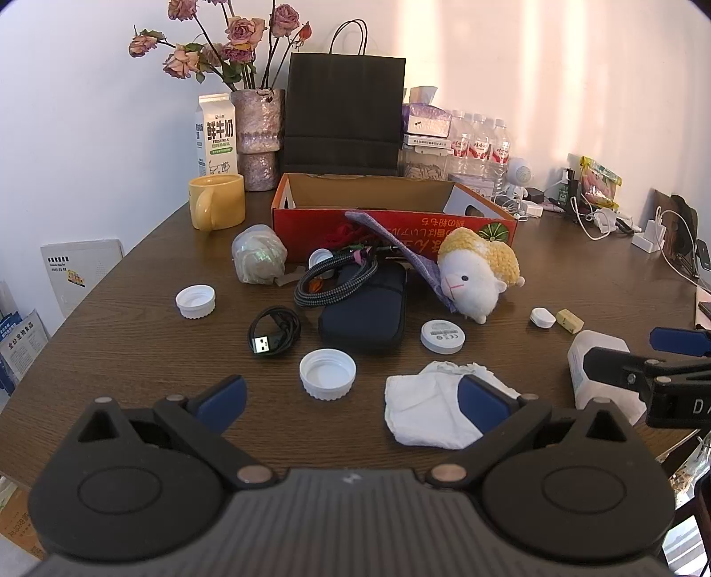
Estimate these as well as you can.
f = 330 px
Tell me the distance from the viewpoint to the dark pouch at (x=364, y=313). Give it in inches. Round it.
11in
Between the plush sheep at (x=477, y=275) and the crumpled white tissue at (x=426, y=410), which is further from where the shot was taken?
the plush sheep
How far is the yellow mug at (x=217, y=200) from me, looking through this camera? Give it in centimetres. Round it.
48cm
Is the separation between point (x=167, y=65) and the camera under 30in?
yep
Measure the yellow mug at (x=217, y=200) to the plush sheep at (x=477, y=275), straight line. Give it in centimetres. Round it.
40cm
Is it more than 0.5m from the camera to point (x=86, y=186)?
yep
